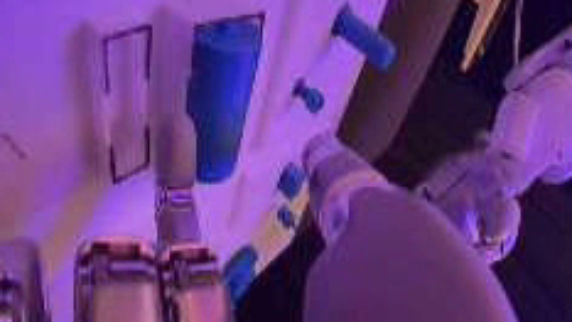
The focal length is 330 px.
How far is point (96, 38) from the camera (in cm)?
10.6
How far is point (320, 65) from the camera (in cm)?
23.7
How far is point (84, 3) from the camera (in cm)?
9.6
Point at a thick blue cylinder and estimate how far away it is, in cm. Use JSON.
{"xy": [224, 57], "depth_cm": 12.0}
